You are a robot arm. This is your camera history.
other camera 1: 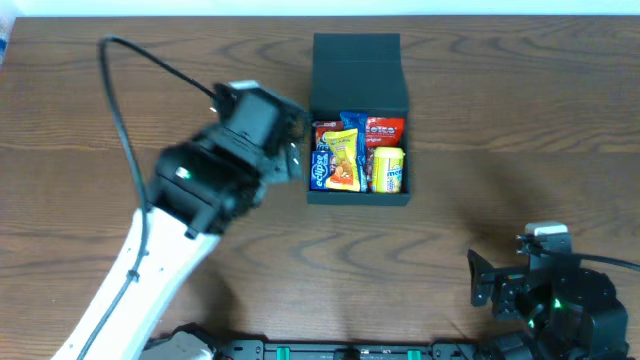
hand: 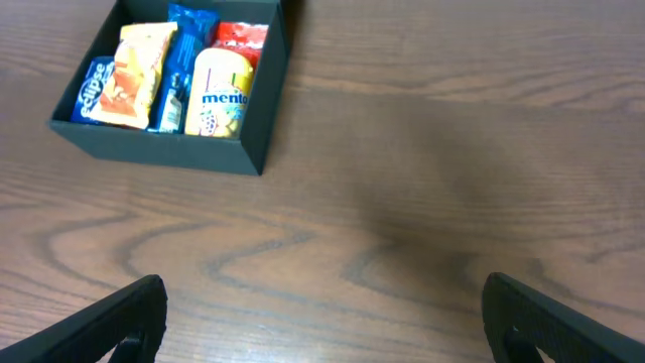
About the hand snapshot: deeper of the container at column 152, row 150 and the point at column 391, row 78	the point at column 391, row 78
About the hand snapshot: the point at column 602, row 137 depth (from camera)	355 millimetres
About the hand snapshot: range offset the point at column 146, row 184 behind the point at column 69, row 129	55 millimetres
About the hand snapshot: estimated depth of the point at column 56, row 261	335 millimetres
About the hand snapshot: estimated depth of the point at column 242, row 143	296 millimetres
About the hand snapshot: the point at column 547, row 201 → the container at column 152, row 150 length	405 millimetres
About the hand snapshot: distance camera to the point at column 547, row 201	330 millimetres
